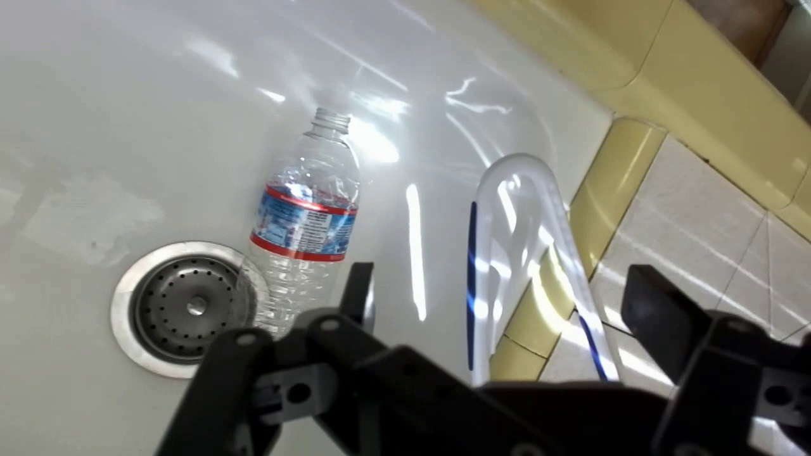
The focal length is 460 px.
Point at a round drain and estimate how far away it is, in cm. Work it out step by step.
Position in the image: (178, 304)
Endpoints: (125, 352), (239, 253)
Apparent span = sqrt((239 - 125)**2 + (352 - 253)**2) = 151 px
True span ~ 11.0 cm
Depth = focal length * true span / apparent span = 460 * 11.0 / 151 = 33.5 cm
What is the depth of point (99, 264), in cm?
33.2
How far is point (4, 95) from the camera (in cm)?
29.0
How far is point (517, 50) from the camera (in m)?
0.228
